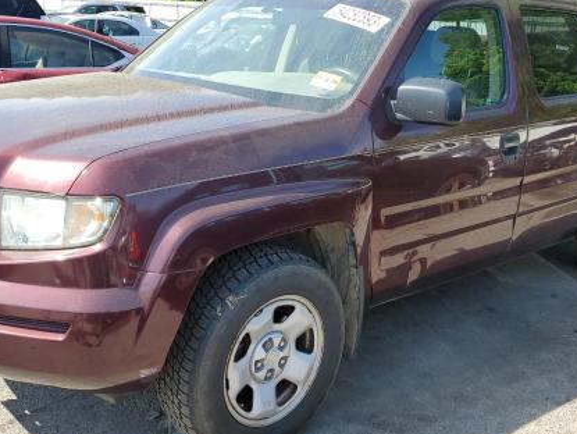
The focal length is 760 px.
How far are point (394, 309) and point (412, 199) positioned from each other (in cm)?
137

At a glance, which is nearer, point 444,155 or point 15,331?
point 15,331

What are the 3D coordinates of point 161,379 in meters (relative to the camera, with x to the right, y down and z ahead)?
(-0.46, 0.58, 2.76)

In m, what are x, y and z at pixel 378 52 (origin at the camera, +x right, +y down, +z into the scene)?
(0.39, -0.71, 3.29)

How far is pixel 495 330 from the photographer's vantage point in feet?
14.4

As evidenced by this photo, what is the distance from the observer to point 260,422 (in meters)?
2.96

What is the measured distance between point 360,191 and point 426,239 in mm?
605

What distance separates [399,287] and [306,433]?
801mm

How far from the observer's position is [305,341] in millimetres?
3079

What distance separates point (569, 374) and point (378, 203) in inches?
59.6

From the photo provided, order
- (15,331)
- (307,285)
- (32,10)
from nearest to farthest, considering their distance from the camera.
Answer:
(15,331)
(307,285)
(32,10)

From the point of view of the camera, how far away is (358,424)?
3309 mm

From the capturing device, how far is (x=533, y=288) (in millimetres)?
5097

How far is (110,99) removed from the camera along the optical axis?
10.3 ft

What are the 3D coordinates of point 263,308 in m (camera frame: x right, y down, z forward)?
(-0.09, 0.33, 2.81)

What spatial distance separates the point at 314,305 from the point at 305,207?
397 mm

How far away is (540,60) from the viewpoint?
406 cm

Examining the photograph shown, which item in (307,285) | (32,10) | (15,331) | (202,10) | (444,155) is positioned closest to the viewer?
(15,331)

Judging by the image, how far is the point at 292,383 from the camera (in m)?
3.06

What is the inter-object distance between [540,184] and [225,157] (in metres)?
2.11

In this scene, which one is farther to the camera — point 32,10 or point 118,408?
point 32,10

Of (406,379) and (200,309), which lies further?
(406,379)

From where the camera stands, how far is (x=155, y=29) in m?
20.5
